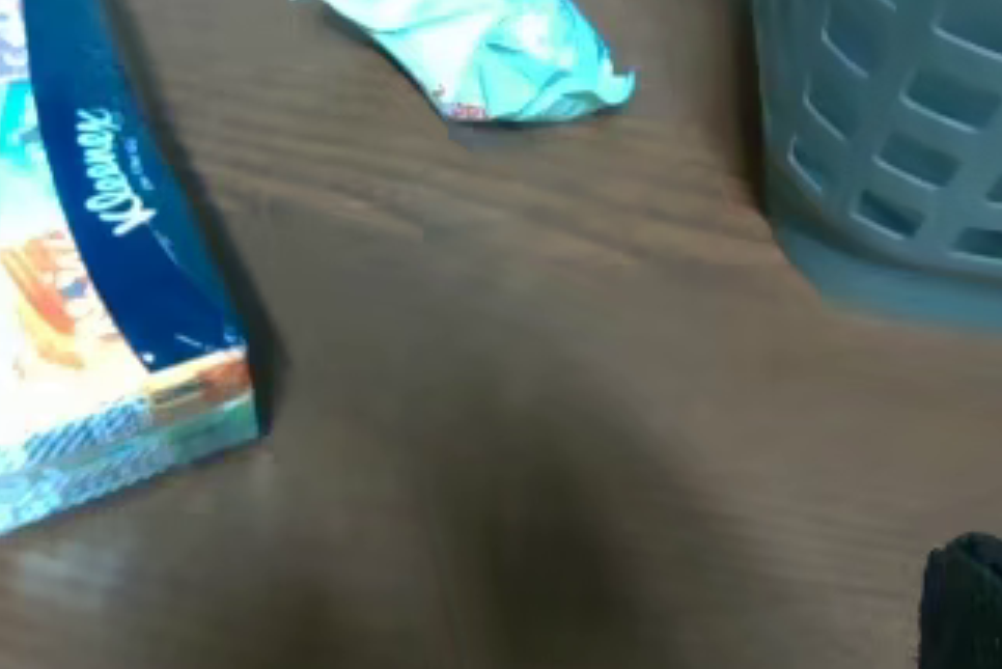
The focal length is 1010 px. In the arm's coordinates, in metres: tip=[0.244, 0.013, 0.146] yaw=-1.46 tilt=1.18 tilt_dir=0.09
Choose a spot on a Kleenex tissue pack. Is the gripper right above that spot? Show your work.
Kleenex tissue pack: at (73, 334)
Spot straight below the gripper: below the image
Offset right in the image ≈ -0.079 m
Offset up in the image ≈ 0.099 m
Image right, in the arm's axes = (cos(yaw), sin(yaw)) = (cos(-1.46), sin(-1.46)) = (0.111, -0.994)
Image up, in the arm's axes = (-sin(yaw), cos(yaw)) = (0.994, 0.111)
Move = offset right · image right + offset up · image up = -0.079 · (0.111, -0.994) + 0.099 · (0.994, 0.111) = (0.090, 0.090) m
Target = tip + move = (0.244, 0.013) + (0.090, 0.090) = (0.334, 0.103) m
Length of the move = √(0.090² + 0.090²) = 0.127 m
Lined up (within 0.02 m)? 0.127 ≥ 0.02, so no
